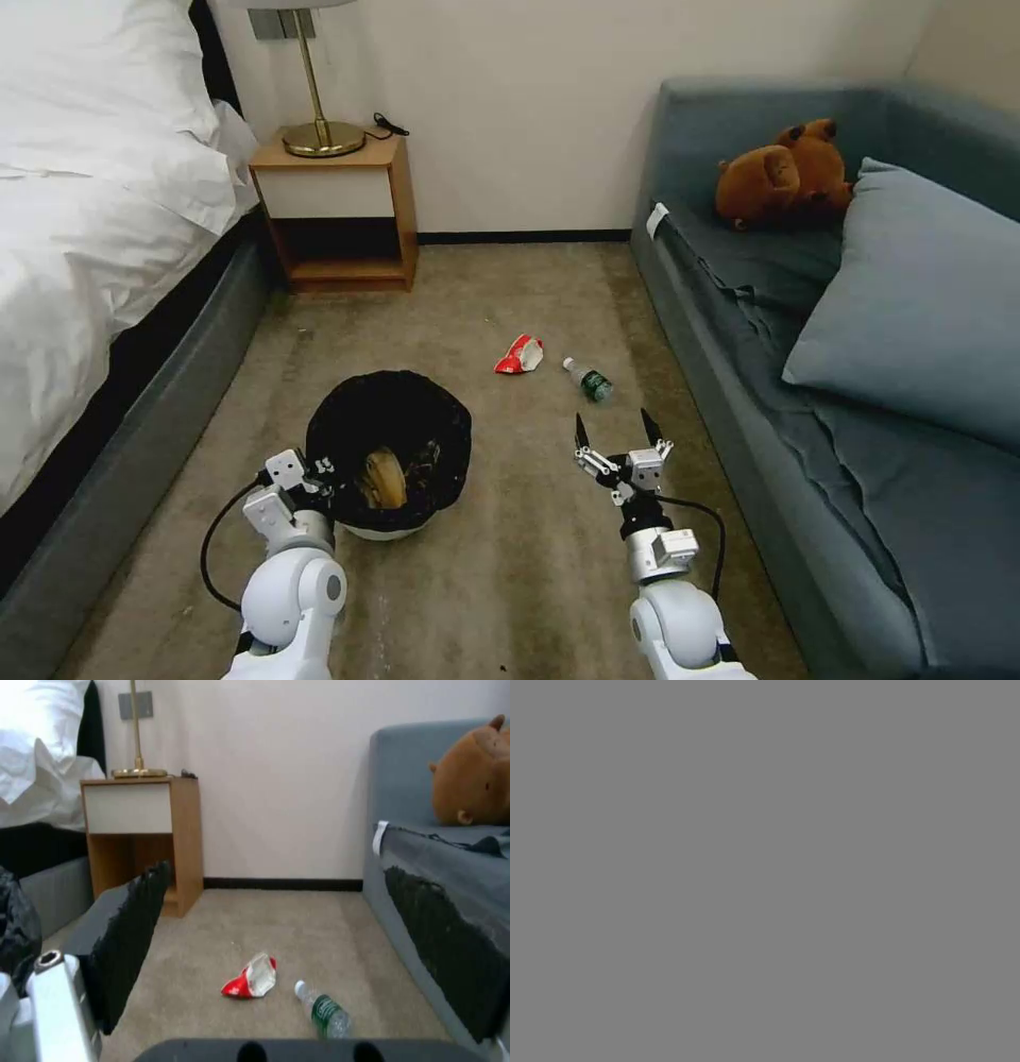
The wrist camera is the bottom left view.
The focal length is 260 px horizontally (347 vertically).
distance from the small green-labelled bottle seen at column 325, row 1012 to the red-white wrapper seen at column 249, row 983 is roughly 213 mm
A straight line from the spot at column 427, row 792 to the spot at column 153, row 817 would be 1121 mm long.
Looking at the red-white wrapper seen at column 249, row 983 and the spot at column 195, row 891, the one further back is the spot at column 195, row 891.
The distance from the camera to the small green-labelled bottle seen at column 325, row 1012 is 564 mm.
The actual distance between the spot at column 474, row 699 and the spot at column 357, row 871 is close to 735 mm.
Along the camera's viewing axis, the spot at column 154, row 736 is 1332 mm out.
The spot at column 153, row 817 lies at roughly 1041 mm from the camera.
